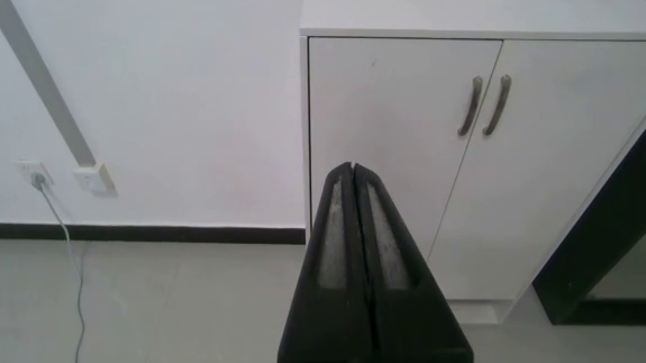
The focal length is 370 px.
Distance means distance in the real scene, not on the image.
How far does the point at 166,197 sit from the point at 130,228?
0.19 meters

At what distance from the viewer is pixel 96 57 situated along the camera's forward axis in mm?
745

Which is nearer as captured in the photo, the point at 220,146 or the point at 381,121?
the point at 381,121

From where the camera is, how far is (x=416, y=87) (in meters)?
0.49

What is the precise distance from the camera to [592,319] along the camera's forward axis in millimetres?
960

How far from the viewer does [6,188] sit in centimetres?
99.6

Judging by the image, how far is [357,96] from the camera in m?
0.49

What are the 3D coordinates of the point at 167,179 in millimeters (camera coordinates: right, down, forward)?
(-411, -5, 966)

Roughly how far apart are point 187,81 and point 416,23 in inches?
20.51

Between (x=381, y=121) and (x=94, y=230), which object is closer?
(x=381, y=121)

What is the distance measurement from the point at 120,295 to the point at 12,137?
18.92 inches

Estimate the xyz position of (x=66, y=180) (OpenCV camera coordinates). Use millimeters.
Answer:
(-688, -3, 972)

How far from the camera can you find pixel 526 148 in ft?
1.84

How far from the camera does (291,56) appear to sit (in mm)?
738

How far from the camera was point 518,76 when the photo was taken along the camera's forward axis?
0.48 meters

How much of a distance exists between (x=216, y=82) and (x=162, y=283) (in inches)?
23.88

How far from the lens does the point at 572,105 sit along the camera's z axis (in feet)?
1.67

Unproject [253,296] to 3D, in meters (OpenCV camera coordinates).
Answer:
(-0.195, 0.321, 1.010)

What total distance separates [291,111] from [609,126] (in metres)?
0.57

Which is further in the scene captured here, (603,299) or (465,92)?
(603,299)

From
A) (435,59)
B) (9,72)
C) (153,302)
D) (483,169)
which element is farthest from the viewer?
(153,302)

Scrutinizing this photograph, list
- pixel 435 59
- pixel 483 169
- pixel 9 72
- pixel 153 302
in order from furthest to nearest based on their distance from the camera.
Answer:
pixel 153 302
pixel 9 72
pixel 483 169
pixel 435 59

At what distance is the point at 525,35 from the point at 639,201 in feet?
1.52
